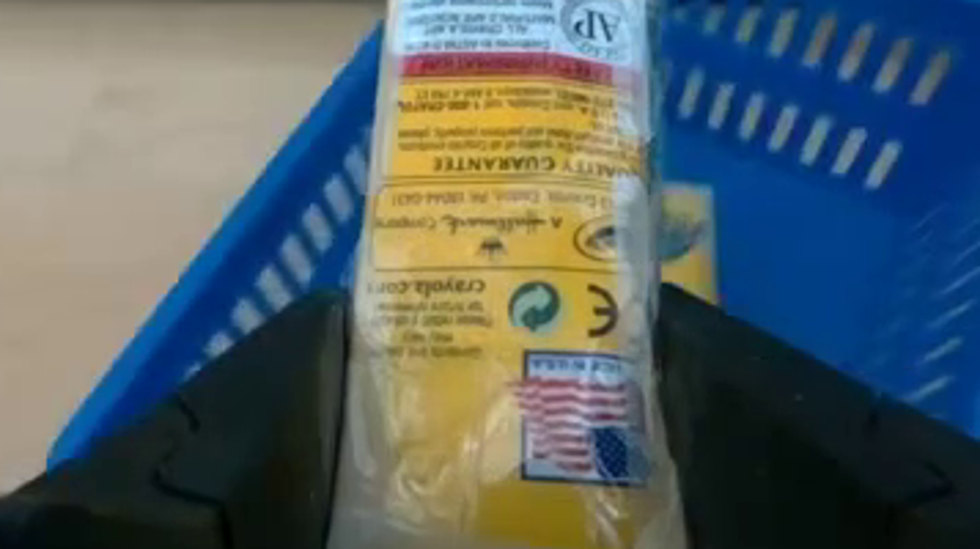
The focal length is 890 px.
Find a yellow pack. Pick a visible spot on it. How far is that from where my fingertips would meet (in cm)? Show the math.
Where the fingertips would meet: pixel (488, 316), depth ≈ 10.9 cm
Yellow pack: pixel (509, 259), depth ≈ 9.3 cm
Forward = object depth - fingertip depth = 9.3 - 10.9 = -1.6 cm
Right of the fingertips ≈ 0.1 cm
Down from the fingertips ≈ -0.9 cm
Straight-line distance = sqrt(forward^2 + right^2 + down^2) = sqrt((-1.6)^2 + 0.1^2 + (-0.9)^2) = 1.8 cm
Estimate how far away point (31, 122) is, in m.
0.251
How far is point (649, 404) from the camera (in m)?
0.090
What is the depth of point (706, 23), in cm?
19.5
